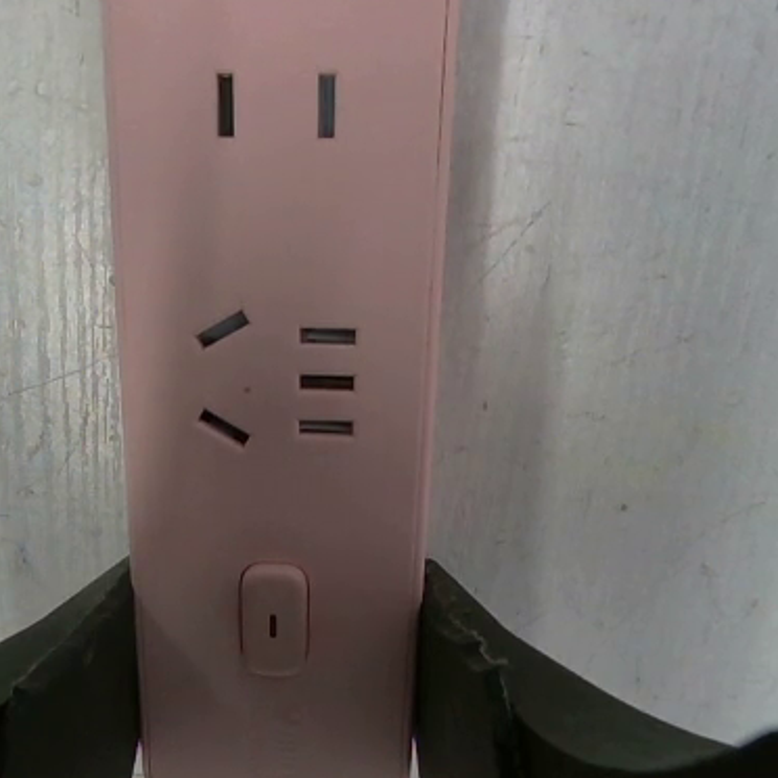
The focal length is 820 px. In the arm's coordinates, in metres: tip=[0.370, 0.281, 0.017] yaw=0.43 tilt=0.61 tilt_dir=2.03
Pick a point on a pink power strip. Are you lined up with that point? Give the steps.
Pink power strip: pixel (281, 95)
Going straight down, the gripper lands at: (281, 574)
Gap right in the picture ≈ 0.003 m
Gap up in the picture ≈ 0.076 m
Picture right, in the arm's axes = (cos(yaw), sin(yaw)) = (cos(0.43), sin(0.43)) = (0.909, 0.417)
Picture up, in the arm's axes = (-sin(yaw), cos(yaw)) = (-0.417, 0.909)
Move = gap right × picture right + gap up × picture up = 0.003 × (0.909, 0.417) + 0.076 × (-0.417, 0.909) = (-0.029, 0.070) m
Goal = tip + move = (0.370, 0.281) + (-0.029, 0.070) = (0.341, 0.351) m
Distance to move = √((-0.029)² + 0.070²) = 0.076 m
Lined up (within 0.02 m)? 0.076 ≥ 0.02, so no
